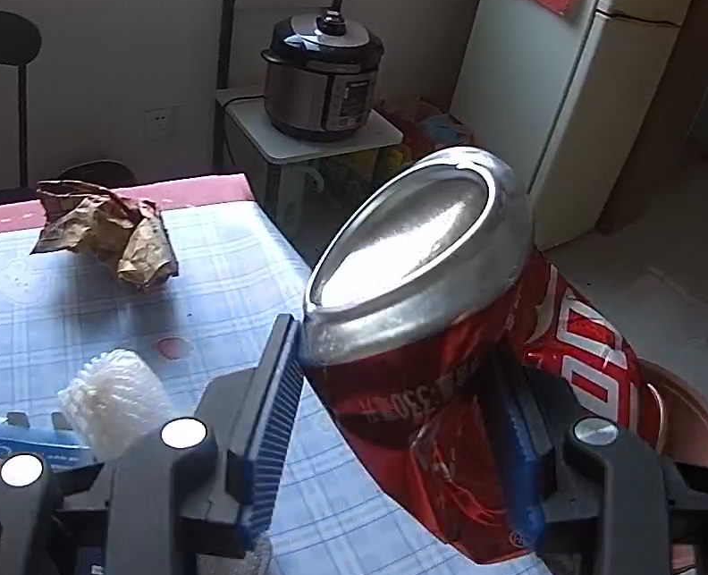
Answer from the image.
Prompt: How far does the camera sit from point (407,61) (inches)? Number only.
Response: 68.9

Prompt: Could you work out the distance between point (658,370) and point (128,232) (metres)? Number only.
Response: 0.580

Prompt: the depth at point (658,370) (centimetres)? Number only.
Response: 55.9

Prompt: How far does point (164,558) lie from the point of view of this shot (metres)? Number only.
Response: 0.057

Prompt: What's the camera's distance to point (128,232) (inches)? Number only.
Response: 19.0

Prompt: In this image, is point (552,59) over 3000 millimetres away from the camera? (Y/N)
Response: N

